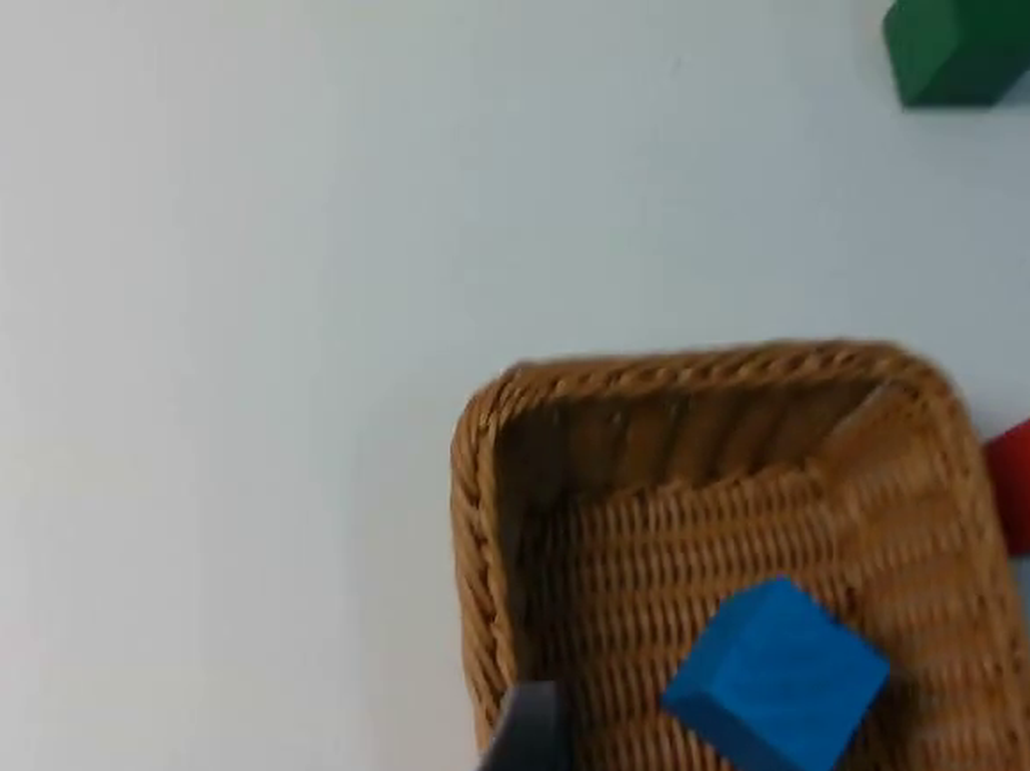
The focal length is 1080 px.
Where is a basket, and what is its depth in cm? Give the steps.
Location: (488, 534)
Opposite edges: (458, 595), (1018, 595)
Size in pixels = 1018 - 458 = 560 px
True size ~ 20.3 cm
Distance = focal length * true size / size in pixels = 1080 * 20.3 / 560 = 39.1 cm
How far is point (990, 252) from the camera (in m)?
0.520
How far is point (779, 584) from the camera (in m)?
0.376
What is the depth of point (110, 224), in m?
0.440
